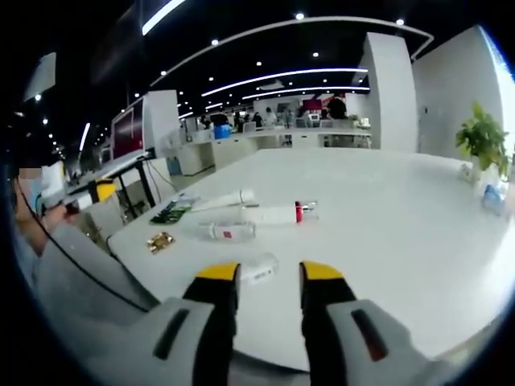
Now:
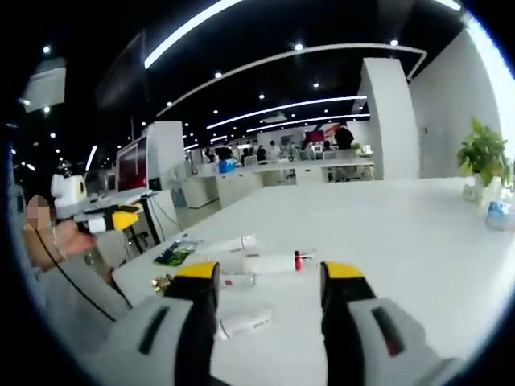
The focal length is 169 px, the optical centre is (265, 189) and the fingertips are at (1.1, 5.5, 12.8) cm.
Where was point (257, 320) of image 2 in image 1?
[258, 271]
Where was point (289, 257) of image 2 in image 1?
[290, 208]
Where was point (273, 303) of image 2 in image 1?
[275, 253]
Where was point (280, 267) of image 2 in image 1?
[281, 218]
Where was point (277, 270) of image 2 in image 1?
[277, 221]
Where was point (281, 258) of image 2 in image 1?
[281, 209]
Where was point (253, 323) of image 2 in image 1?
[255, 274]
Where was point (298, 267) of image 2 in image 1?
[299, 219]
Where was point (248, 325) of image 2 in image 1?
[249, 276]
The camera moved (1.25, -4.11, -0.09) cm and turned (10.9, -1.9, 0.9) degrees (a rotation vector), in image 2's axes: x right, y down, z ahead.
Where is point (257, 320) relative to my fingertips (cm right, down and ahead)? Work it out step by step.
Match in image 1: (258, 271)
Lens distortion: too large to triangulate
Estimated depth ≈ 19.4 cm
Right of the camera ≈ -1.2 cm
Down from the camera ≈ 19.4 cm
Offset = (right, down, depth) - fingertips = (-1.2, 19.4, 19.4) - (1.1, 5.5, 12.8) = (-2.3, 13.9, 6.6) cm
If I closed now, would that point be between the fingertips? no
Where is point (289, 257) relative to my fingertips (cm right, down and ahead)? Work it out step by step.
Match in image 1: (290, 208)
Lens distortion: too large to triangulate
Estimated depth ≈ 32.5 cm
Right of the camera ≈ 5.1 cm
Down from the camera ≈ 14.0 cm
Offset = (right, down, depth) - fingertips = (5.1, 14.0, 32.5) - (1.1, 5.5, 12.8) = (4.0, 8.5, 19.7) cm
If I closed now, would that point be between the fingertips? no
